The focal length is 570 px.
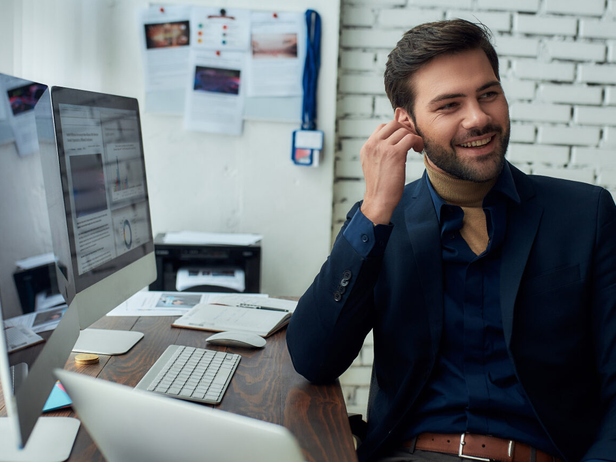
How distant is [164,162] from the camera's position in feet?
8.53

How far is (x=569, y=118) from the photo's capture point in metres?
2.87

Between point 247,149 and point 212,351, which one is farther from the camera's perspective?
point 247,149

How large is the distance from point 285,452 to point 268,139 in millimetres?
2173

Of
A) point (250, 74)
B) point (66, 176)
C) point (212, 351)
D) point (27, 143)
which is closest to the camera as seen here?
point (27, 143)

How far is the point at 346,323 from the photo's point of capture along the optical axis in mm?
1160

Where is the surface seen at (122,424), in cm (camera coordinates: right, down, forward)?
(-20, 21, 62)

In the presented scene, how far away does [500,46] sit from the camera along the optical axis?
2.79m

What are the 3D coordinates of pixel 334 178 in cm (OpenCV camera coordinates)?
(13, -26, 282)

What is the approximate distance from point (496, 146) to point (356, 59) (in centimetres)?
163

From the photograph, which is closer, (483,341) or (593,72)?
(483,341)

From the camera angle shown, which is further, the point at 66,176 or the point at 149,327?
the point at 149,327

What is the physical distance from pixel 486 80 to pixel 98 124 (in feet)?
2.73

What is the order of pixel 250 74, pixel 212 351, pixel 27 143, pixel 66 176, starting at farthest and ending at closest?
pixel 250 74, pixel 212 351, pixel 66 176, pixel 27 143

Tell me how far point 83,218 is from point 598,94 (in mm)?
2656

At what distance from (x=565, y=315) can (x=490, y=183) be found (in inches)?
12.9

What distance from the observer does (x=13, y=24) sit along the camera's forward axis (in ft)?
6.04

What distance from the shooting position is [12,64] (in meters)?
1.81

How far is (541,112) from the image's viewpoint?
286 centimetres

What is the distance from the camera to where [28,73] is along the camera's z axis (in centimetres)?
195

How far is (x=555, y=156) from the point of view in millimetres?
2902

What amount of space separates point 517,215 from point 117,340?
3.05 ft

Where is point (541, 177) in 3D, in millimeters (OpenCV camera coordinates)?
(548, -125, 1356)
